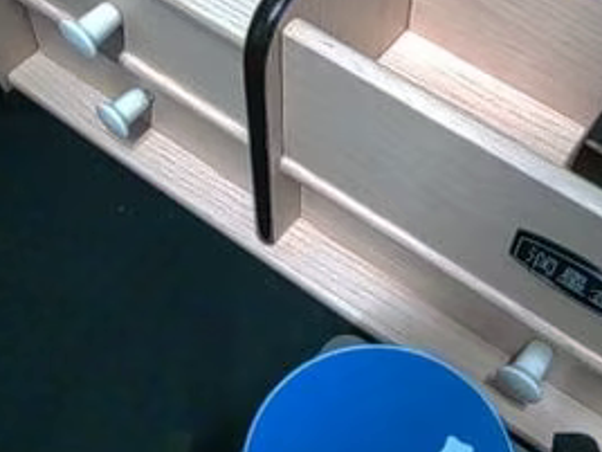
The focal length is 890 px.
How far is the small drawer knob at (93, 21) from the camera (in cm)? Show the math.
True size ~ 1.4 cm
Opposite edges: (71, 44), (111, 5)
Apparent size = sqrt((111 - 71)**2 + (44 - 5)**2) = 56 px
Distance = focal length * true size / apparent size = 890 * 1.4 / 56 = 22.2 cm
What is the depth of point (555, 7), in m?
0.210
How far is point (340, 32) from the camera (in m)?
0.214
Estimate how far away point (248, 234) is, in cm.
25.8
